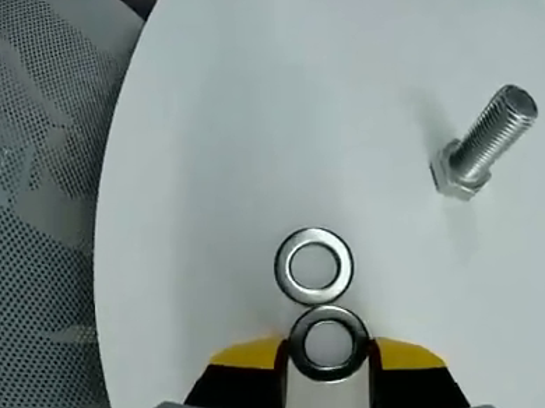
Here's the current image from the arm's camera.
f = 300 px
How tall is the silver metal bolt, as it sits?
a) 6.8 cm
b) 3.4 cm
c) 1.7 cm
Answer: a
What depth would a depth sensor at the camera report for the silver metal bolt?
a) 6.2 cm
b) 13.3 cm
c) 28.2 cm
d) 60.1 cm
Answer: b
